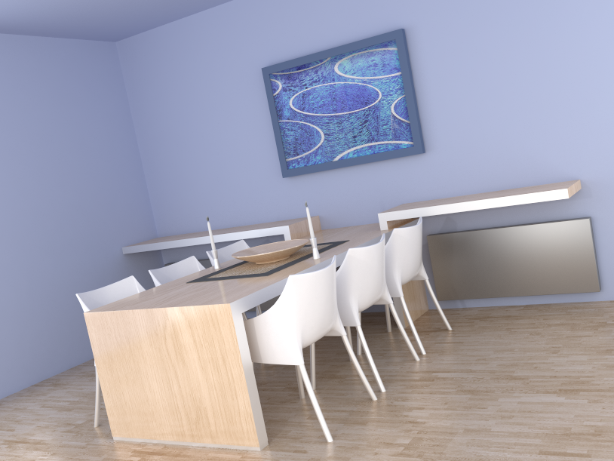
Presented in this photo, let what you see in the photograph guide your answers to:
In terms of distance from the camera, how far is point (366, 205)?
5.25 meters

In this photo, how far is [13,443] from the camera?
397 cm

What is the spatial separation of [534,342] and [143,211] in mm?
3886

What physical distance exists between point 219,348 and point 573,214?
264cm

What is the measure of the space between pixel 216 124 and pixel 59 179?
4.51 ft

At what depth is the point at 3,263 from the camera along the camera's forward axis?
16.8 ft

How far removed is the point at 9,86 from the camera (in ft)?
17.5

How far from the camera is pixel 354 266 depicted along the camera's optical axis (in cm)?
361

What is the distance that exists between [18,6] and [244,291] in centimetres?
286

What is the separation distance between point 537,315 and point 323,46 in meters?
2.56

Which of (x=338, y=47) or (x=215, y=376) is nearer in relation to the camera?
(x=215, y=376)

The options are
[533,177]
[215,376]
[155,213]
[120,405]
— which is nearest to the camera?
[215,376]

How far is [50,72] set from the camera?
5.67 meters

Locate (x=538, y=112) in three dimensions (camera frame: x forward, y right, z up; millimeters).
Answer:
(4446, 1558, 793)

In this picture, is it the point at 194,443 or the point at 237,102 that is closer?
the point at 194,443

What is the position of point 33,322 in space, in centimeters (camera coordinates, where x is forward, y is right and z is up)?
(529, -212, -71)

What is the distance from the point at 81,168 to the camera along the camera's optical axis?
5.82 m

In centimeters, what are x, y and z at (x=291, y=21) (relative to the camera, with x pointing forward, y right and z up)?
(530, -12, 165)

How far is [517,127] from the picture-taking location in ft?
14.9

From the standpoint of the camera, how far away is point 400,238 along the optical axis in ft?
13.5

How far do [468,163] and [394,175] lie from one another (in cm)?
58

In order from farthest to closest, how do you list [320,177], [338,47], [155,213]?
[155,213], [320,177], [338,47]

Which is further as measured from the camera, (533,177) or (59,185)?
(59,185)
